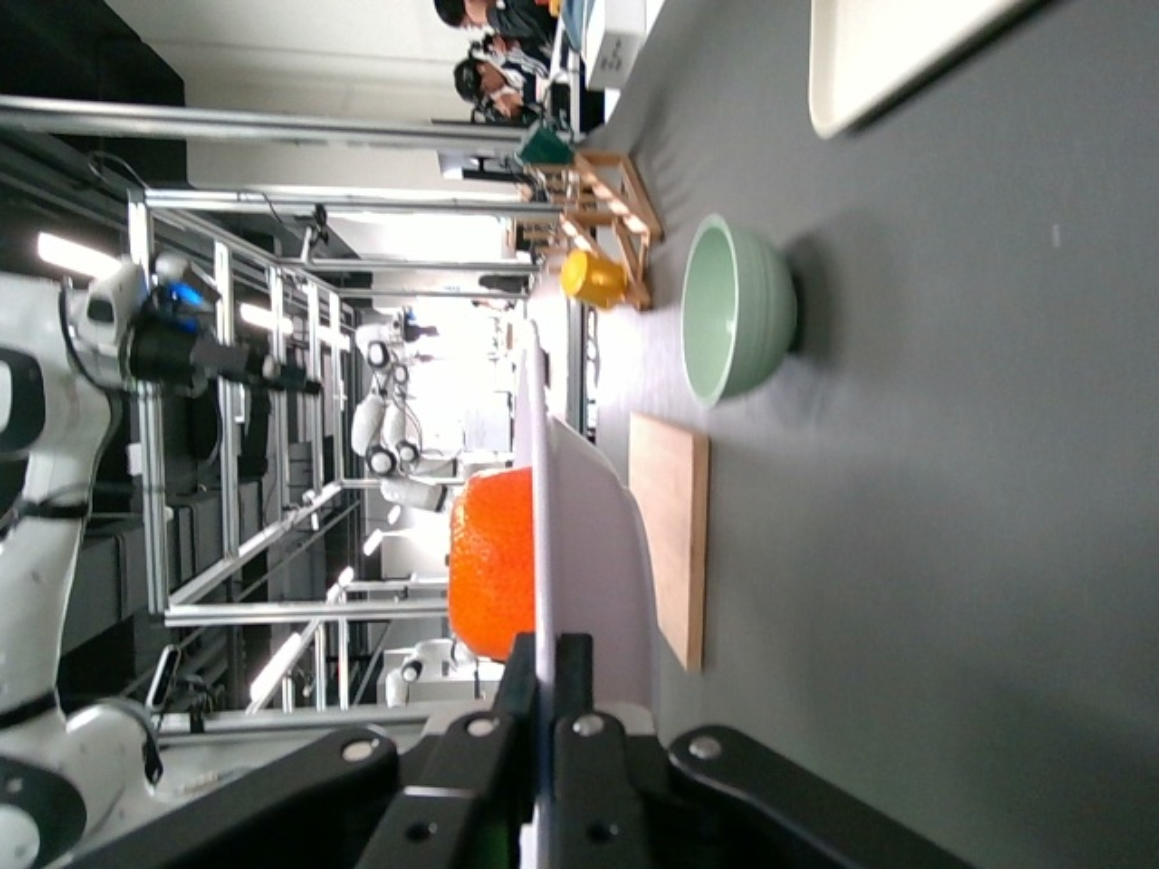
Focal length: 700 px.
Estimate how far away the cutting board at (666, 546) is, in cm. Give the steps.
Physical size ~ 23.9 cm
Endpoints: (664, 633), (670, 425)
Apparent size = sqrt((670 - 664)**2 + (633 - 425)**2) = 208 px
Distance from the camera = focal length * physical size / apparent size = 700 * 23.9 / 208 = 80.4 cm
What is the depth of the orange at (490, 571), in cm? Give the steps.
Physical size ~ 5.5 cm
Endpoints: (490, 471), (490, 656)
Apparent size = 656 - 471 = 185 px
Distance from the camera = focal length * physical size / apparent size = 700 * 5.5 / 185 = 20.8 cm
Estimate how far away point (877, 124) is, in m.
0.382
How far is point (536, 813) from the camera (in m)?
0.132
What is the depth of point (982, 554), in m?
0.298
